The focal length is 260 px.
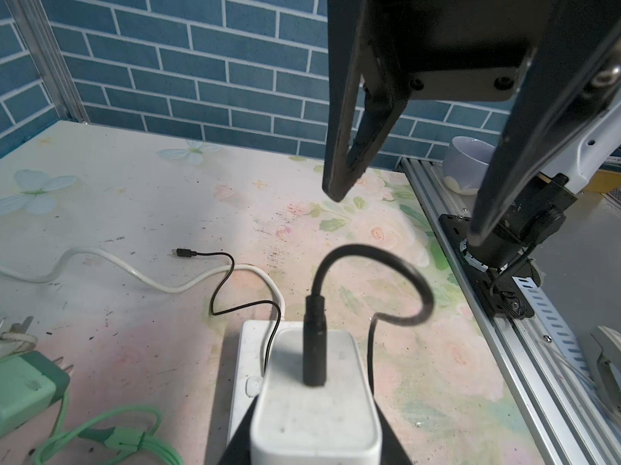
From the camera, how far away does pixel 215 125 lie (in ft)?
1.969

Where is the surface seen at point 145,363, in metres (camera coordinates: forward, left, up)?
(0.241, 0.158, -0.117)

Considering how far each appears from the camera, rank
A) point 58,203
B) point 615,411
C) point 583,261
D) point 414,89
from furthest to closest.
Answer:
point 583,261 > point 58,203 > point 615,411 > point 414,89

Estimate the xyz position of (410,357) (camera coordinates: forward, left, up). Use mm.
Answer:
(290, -114, -135)

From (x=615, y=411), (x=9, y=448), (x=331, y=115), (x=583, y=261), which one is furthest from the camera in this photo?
(x=583, y=261)

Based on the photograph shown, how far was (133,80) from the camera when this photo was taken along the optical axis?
542 millimetres

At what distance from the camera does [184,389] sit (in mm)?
231

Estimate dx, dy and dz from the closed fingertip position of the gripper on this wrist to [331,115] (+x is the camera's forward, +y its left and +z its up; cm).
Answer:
(2.8, -1.0, 10.5)

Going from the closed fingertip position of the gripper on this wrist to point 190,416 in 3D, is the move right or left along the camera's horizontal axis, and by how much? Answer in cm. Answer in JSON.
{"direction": "left", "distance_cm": 10.4}

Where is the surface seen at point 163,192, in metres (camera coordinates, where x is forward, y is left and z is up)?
(0.422, 0.234, 0.058)

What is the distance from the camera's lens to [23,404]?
0.577 feet

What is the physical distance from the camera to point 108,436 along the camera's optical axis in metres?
0.178

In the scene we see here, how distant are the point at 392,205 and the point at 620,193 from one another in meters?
0.726

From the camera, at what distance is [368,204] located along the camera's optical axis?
1.619ft

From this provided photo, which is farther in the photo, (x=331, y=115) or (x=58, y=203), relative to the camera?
(x=58, y=203)

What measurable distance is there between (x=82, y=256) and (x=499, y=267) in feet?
1.861

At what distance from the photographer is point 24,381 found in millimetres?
186

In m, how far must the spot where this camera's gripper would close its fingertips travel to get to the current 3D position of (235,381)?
0.153

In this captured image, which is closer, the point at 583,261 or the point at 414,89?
the point at 414,89

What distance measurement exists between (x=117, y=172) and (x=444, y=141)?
26.70 inches

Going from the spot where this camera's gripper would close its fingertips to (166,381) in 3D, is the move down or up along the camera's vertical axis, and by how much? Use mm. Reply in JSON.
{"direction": "down", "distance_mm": 71}

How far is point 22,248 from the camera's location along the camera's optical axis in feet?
1.013

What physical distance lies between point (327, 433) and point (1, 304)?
377 mm

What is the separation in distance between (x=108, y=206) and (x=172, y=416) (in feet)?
0.987

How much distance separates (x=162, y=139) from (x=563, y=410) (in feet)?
2.377

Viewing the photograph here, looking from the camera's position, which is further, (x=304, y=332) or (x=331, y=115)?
(x=331, y=115)

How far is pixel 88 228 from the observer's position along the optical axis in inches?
13.64
